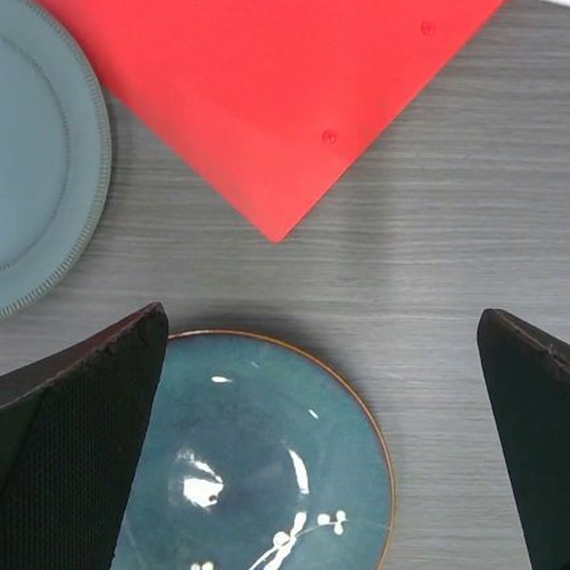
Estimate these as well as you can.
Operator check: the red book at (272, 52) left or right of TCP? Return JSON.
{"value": "left"}
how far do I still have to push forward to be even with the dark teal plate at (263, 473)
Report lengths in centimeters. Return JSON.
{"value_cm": 2.5}
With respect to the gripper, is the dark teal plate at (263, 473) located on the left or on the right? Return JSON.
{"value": "left"}
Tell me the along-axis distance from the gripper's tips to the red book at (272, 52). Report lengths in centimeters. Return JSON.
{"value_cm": 21.8}
